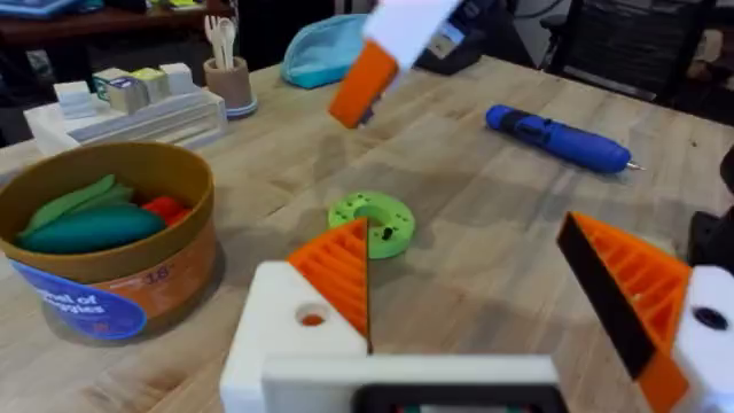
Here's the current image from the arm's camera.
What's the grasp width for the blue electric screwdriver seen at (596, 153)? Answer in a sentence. Measured across, the blue electric screwdriver seen at (596, 153) comes to 1.6 inches.
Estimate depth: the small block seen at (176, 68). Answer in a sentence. The estimated depth of the small block seen at (176, 68) from the camera is 20.6 inches.
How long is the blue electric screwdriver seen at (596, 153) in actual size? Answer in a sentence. A ruler laid along the blue electric screwdriver seen at (596, 153) would read about 9.1 inches.
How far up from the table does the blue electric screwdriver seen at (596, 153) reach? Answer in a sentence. As it sits, the blue electric screwdriver seen at (596, 153) is 1.6 inches tall.
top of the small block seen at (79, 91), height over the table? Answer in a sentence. Measured up from the table, the highest point of the small block seen at (79, 91) is at 3.2 inches.
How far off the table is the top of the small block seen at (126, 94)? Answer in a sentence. Measured up from the table, the highest point of the small block seen at (126, 94) is at 3.2 inches.
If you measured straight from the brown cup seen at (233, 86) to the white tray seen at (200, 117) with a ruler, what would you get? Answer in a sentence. The distance from the brown cup seen at (233, 86) to the white tray seen at (200, 117) is 3.0 inches.
